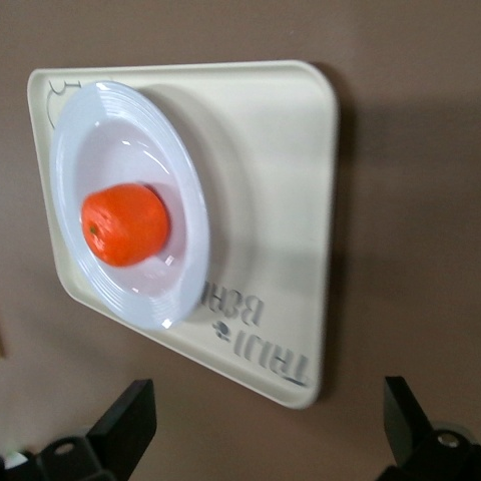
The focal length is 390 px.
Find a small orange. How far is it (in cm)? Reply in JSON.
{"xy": [125, 217], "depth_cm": 31.5}
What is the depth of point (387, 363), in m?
0.28
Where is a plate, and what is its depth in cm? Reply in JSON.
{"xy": [114, 139], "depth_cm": 34.5}
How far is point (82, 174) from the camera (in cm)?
38.5
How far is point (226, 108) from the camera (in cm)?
29.6
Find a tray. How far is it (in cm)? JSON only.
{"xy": [257, 122], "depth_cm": 28.3}
